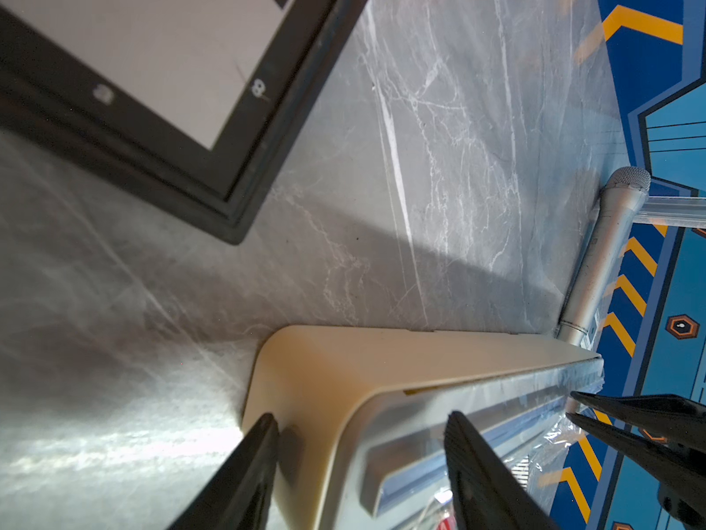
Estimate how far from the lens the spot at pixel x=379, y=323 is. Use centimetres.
16.7 cm
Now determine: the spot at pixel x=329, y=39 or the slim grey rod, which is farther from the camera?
the slim grey rod
